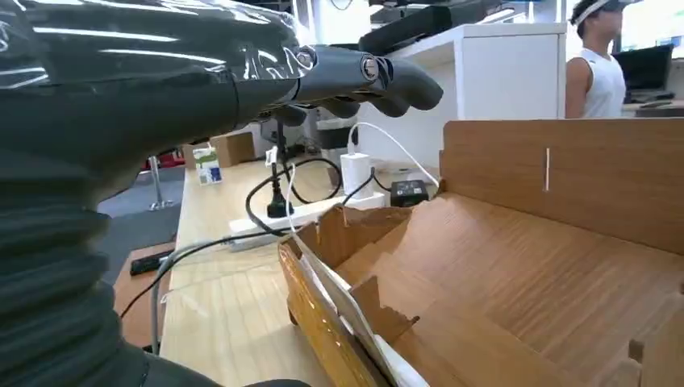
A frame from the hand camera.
- lens-to-box wall at (306, 297) distance: 19.4 centimetres.
